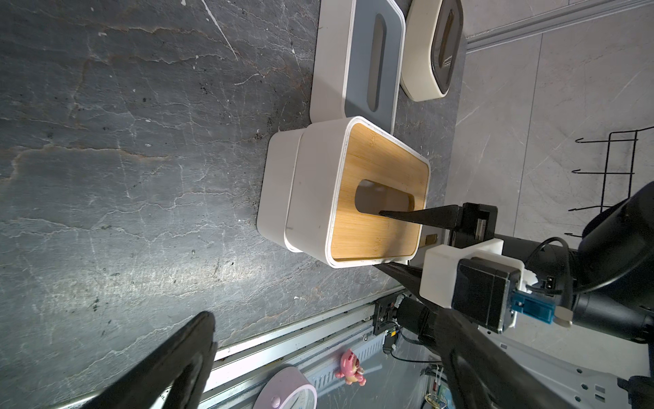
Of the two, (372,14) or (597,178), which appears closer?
(372,14)

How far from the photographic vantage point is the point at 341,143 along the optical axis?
18.6 cm

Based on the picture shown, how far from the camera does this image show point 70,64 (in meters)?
0.155

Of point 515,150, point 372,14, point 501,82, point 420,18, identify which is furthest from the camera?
point 501,82

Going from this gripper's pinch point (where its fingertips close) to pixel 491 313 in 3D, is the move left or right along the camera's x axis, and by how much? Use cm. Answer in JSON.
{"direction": "right", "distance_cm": 8.7}

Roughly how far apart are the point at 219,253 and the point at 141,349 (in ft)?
0.311

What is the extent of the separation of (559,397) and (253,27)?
310 mm

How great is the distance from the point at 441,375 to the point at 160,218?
2.922 ft

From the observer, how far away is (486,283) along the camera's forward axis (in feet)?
0.403

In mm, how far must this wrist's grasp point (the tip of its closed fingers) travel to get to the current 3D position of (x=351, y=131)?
139

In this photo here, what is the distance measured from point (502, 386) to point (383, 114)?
30.5 centimetres

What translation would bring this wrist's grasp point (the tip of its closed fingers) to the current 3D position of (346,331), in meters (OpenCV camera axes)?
(0.037, 0.181, 0.324)

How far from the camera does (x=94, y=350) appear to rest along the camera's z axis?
0.591ft

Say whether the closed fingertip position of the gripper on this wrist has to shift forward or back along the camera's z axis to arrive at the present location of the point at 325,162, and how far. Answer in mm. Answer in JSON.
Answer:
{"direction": "forward", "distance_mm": 101}

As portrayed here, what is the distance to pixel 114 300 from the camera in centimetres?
18.5

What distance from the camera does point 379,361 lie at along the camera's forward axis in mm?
519

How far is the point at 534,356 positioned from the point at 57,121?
1.966 feet

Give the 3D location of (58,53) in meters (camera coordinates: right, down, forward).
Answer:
(-0.178, -0.088, 0.151)

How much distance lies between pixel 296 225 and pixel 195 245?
0.336 feet

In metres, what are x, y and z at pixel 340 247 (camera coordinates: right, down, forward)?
(0.013, 0.042, 0.197)

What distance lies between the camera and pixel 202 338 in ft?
0.284

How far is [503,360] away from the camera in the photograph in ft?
0.214

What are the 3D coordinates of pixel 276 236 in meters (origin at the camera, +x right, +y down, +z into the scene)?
(-0.052, 0.040, 0.238)

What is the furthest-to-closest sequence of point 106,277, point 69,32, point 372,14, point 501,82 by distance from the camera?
point 501,82 > point 372,14 > point 106,277 > point 69,32

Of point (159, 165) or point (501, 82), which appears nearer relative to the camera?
point (159, 165)

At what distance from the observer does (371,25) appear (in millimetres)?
286

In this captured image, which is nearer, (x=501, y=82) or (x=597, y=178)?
(x=597, y=178)
